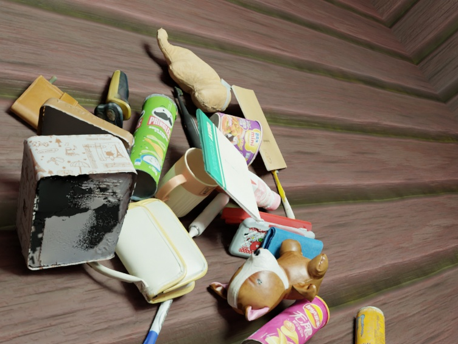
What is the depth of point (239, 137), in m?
1.14
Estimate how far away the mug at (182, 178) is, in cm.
99.0
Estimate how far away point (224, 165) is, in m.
1.01
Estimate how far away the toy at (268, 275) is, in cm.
96.6
